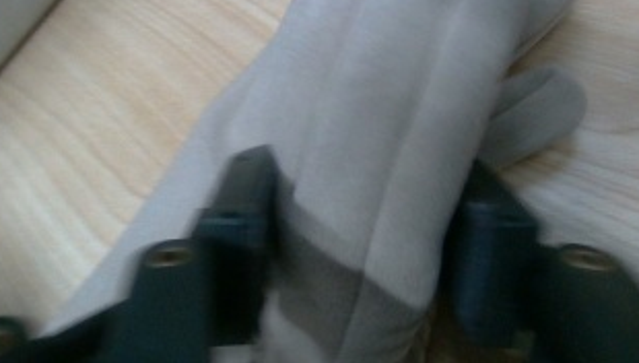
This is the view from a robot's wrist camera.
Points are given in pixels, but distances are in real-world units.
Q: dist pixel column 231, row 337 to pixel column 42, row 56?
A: 19 cm
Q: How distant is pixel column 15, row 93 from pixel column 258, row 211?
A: 18 cm
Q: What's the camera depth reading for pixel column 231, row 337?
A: 8 cm
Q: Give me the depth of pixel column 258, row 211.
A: 8 cm
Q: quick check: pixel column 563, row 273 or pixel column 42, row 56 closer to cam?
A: Pixel column 563, row 273
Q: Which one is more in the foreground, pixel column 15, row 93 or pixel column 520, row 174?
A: Pixel column 520, row 174
